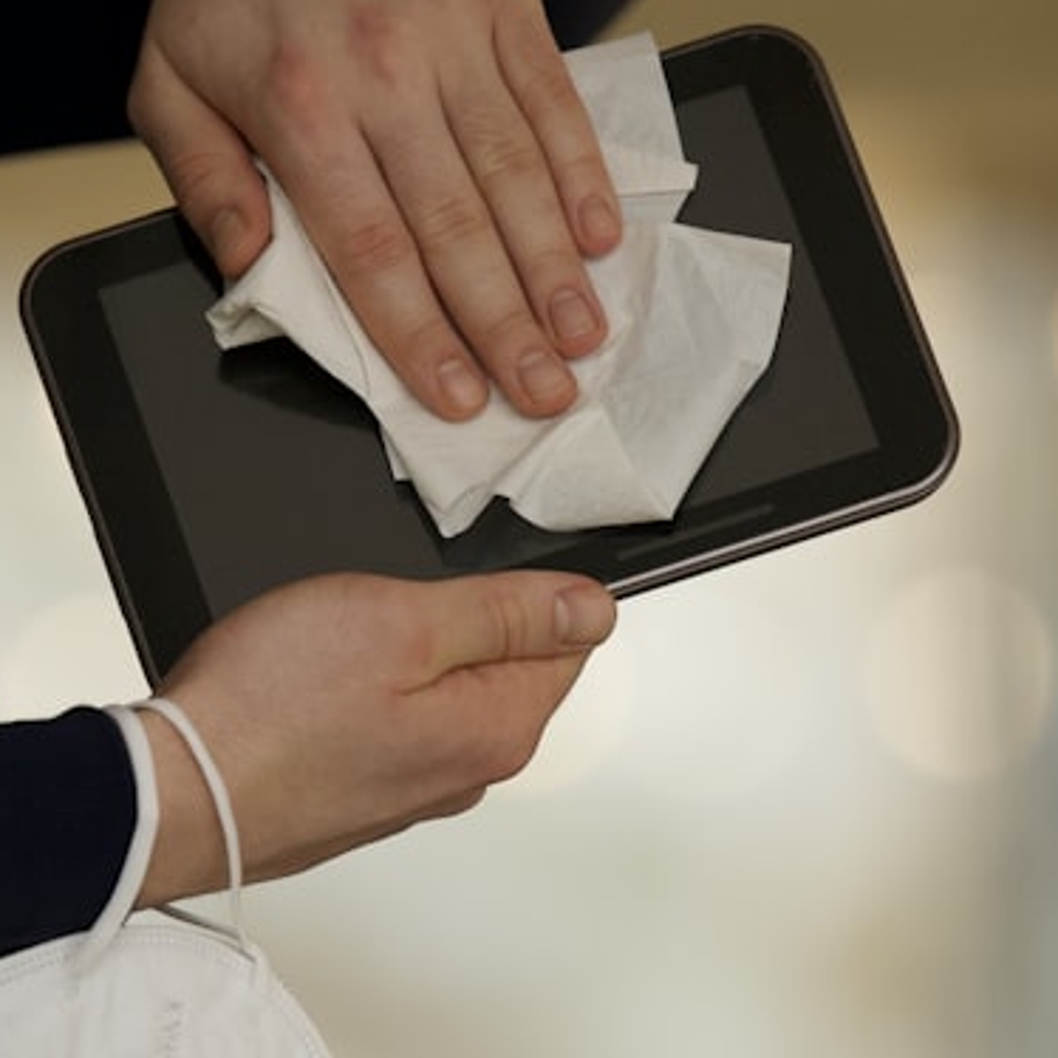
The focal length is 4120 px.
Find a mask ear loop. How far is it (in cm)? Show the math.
Pixel: (227, 844)
Endpoints: (188, 714), (193, 923)
Span in pixels = √((193 - 188)² + (923 - 714)²) = 209 px
True span ≈ 4.6 cm
Depth = focal length · true span / span in pixels = 4120 · 4.6 / 209 = 90.7 cm
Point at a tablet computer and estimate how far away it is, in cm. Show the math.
Pixel: (321, 454)
Endpoints: (74, 471), (915, 309)
Span in pixels = √((915 - 74)² + (471 - 309)²) = 856 px
True span ≈ 20.4 cm
Depth = focal length · true span / span in pixels = 4120 · 20.4 / 856 = 98.2 cm
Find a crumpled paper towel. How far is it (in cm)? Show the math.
Pixel: (623, 386)
Endpoints: (222, 346), (787, 267)
Span in pixels = √((787 - 222)² + (346 - 267)²) = 570 px
True span ≈ 13.4 cm
Depth = focal length · true span / span in pixels = 4120 · 13.4 / 570 = 96.9 cm
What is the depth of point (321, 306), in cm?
96.3
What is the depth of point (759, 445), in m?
0.971
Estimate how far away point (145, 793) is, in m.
0.890
